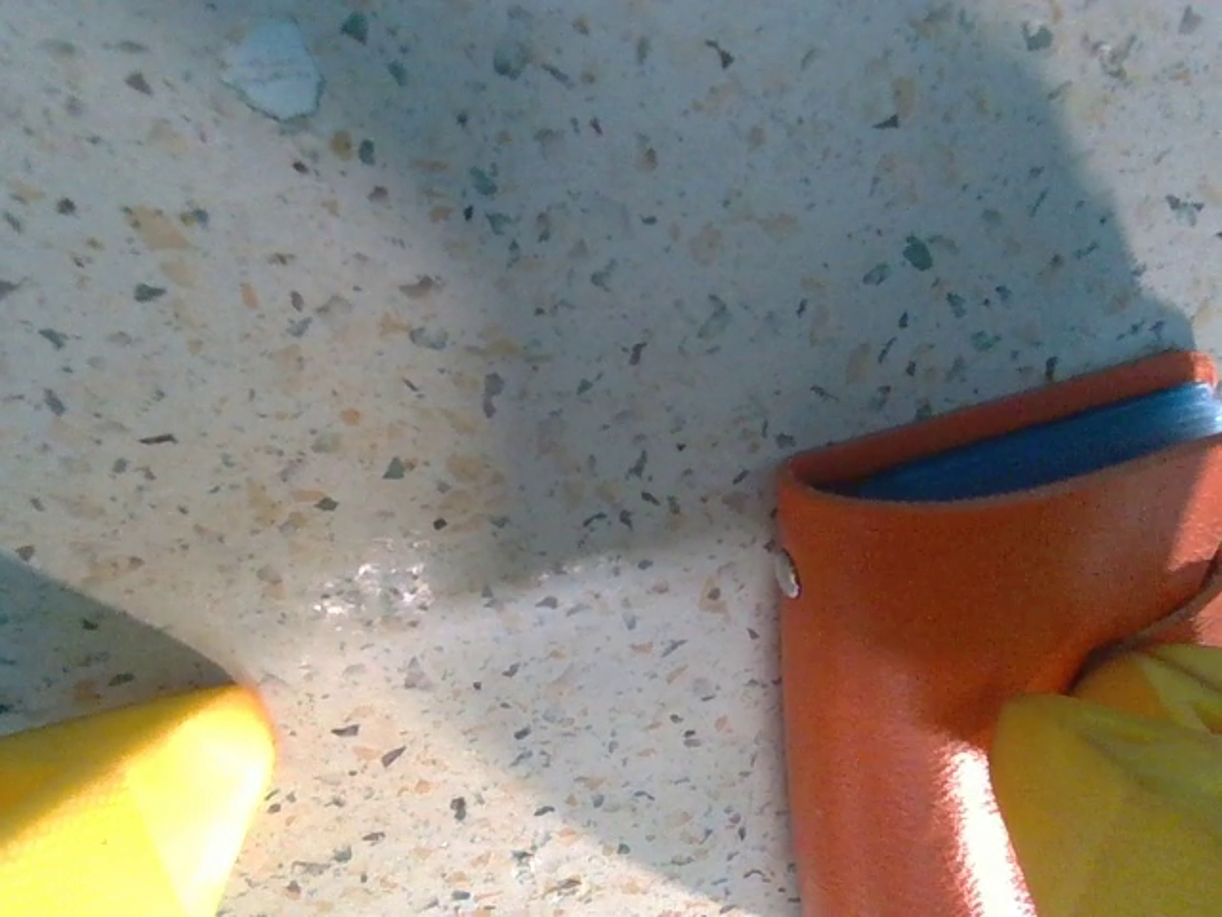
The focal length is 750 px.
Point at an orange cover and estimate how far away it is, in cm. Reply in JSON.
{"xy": [936, 612], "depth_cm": 9.3}
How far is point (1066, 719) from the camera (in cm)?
8.2
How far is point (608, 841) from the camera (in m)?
0.12
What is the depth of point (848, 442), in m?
0.10
